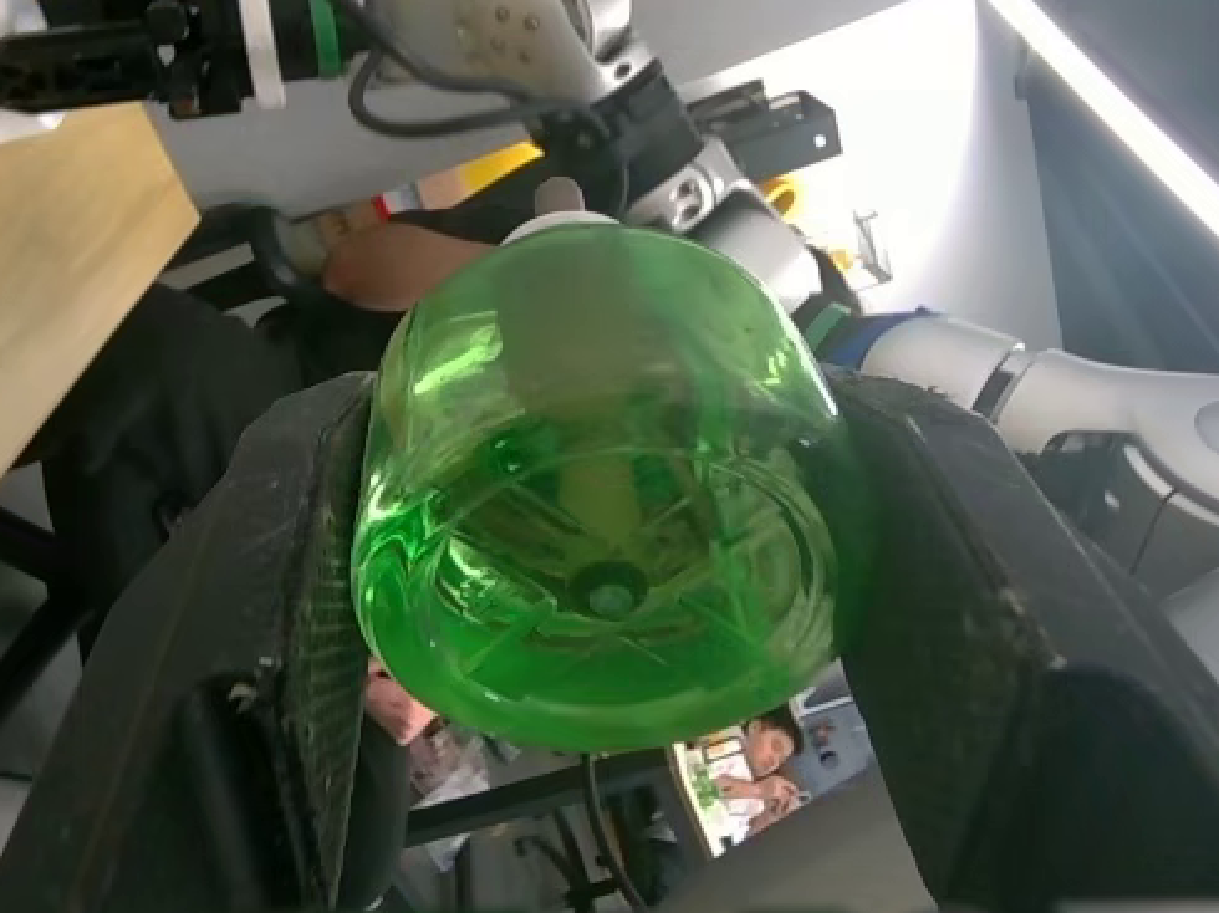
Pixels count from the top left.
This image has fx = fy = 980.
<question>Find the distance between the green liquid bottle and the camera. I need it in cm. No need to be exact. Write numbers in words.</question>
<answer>eight centimetres</answer>
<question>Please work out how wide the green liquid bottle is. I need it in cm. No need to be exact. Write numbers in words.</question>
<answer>four centimetres</answer>
